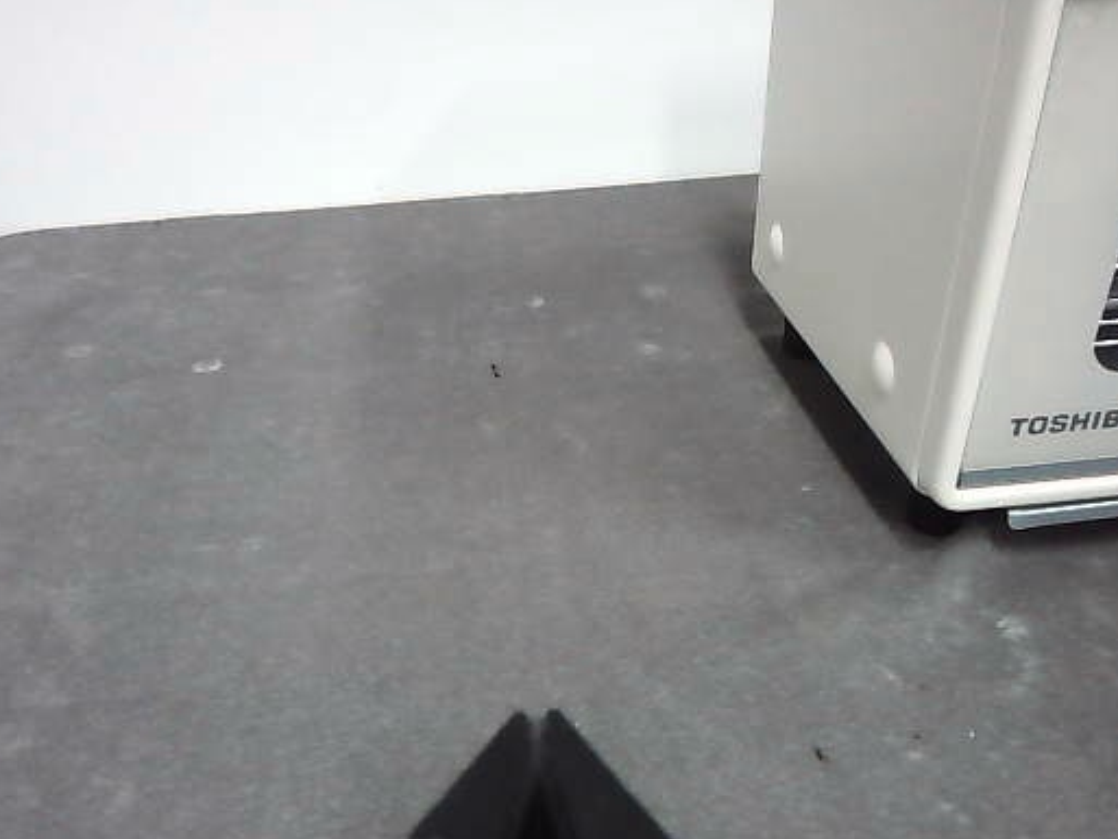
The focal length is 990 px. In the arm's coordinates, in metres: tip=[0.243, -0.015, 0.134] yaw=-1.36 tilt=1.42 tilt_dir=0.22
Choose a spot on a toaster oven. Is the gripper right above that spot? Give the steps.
Toaster oven: at (990, 188)
Spot straight below the gripper: below the image
Gap right in the image ≈ 0.121 m
Gap up in the image ≈ 0.177 m
Image right, in the arm's axes = (cos(yaw), sin(yaw)) = (cos(-1.36), sin(-1.36)) = (0.209, -0.978)
Image up, in the arm's axes = (-sin(yaw), cos(yaw)) = (0.978, 0.209)
Move = gap right · image right + gap up · image up = 0.121 · (0.209, -0.978) + 0.177 · (0.978, 0.209) = (0.198, -0.081) m
Target = tip + move = (0.243, -0.015) + (0.198, -0.081) = (0.441, -0.096) m
Length of the move = √(0.198² + (-0.081)²) = 0.214 m
Lined up (within 0.02 m)? 0.214 ≥ 0.02, so no
